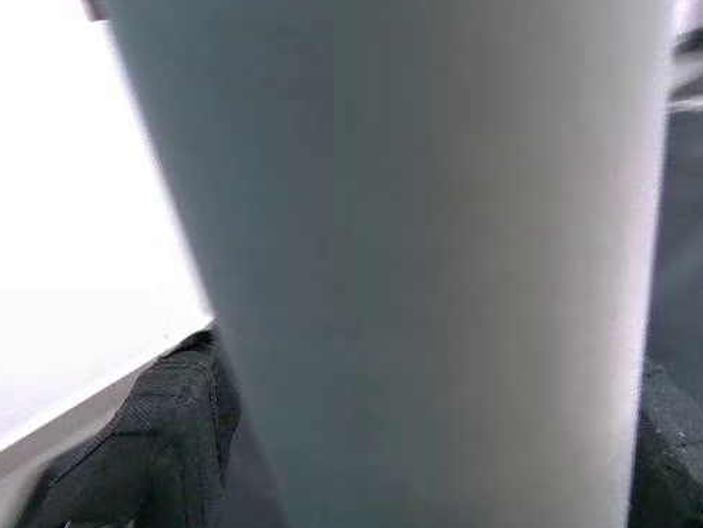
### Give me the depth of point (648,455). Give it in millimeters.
~66 mm

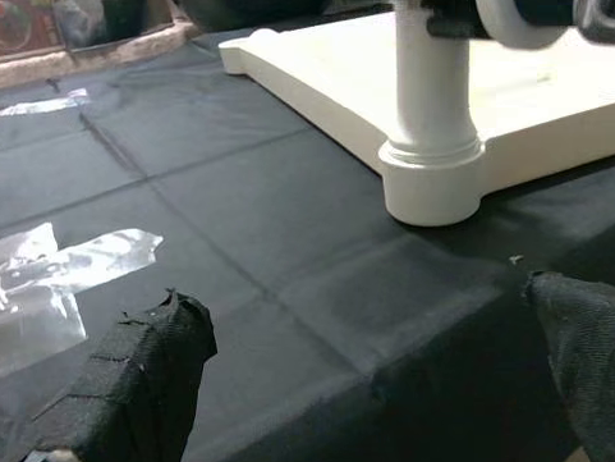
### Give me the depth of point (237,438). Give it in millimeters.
~184 mm

